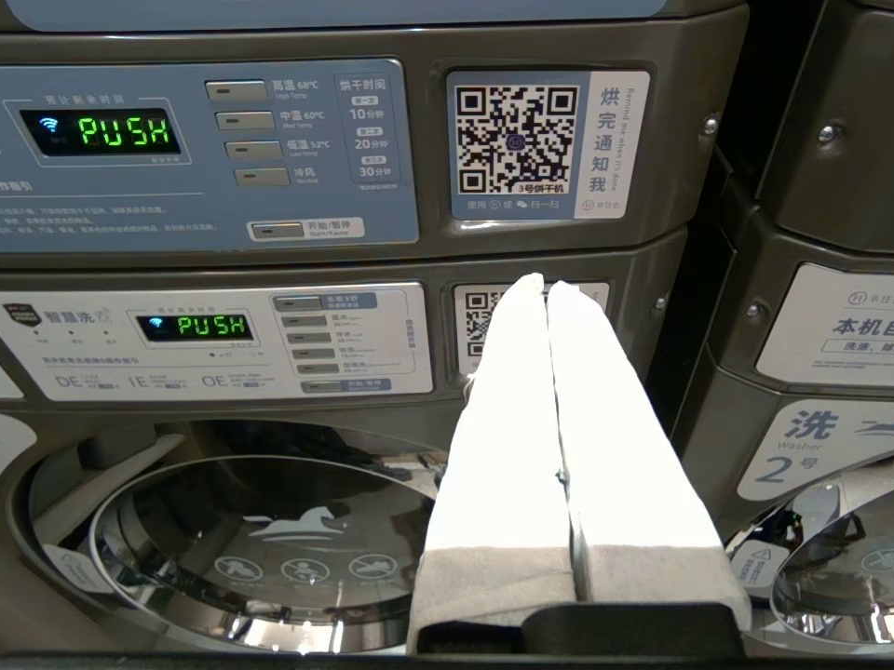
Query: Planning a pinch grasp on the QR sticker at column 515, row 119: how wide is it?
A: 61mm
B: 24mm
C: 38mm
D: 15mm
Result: A
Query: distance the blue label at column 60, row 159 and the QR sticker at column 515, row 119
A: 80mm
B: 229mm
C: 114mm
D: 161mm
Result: B
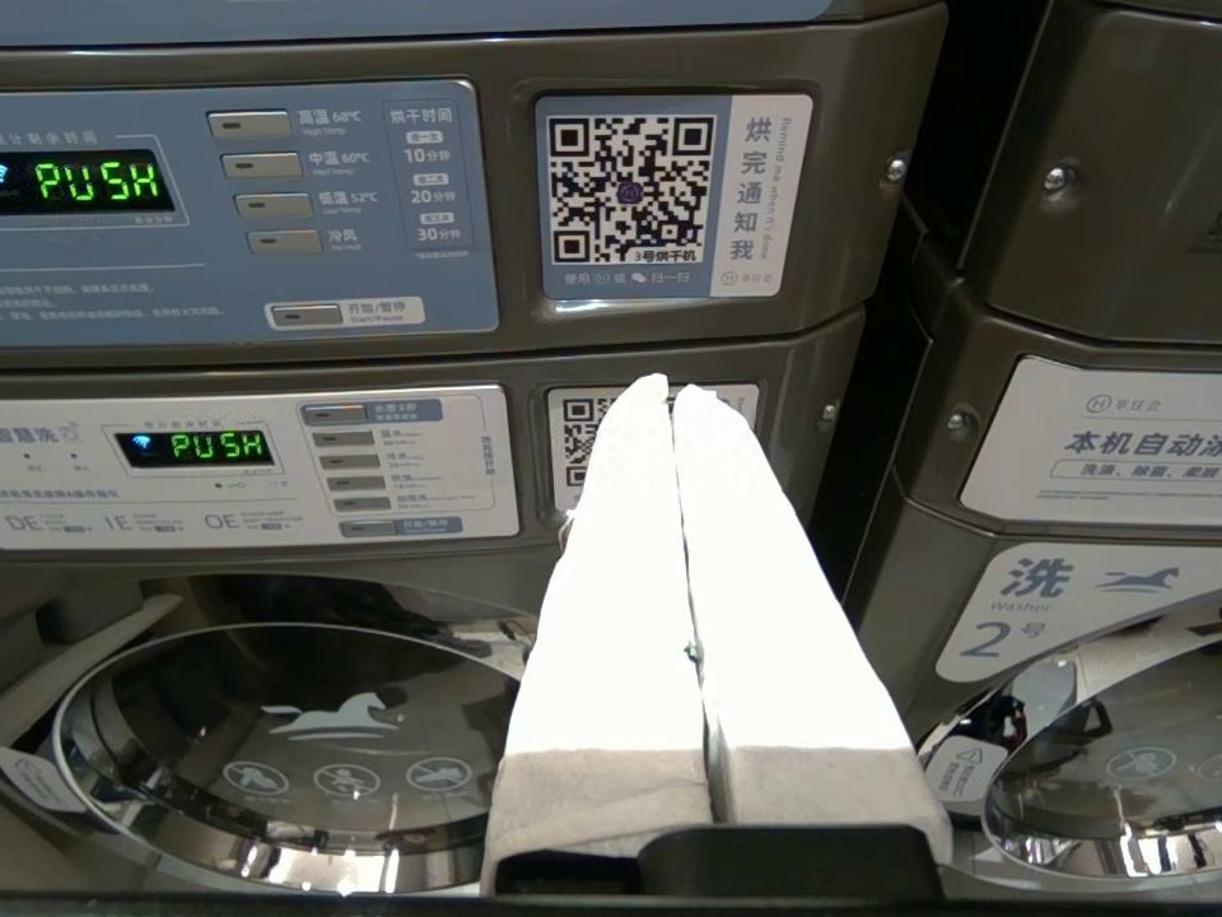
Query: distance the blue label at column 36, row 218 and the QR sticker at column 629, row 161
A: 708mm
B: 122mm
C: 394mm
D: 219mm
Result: D
